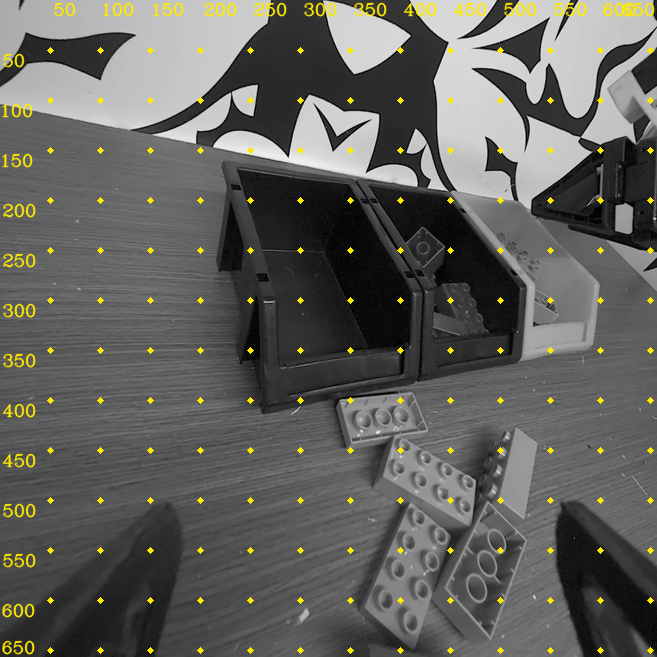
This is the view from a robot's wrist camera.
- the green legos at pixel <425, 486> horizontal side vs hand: Right.
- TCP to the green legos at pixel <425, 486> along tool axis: 11.5 centimetres.
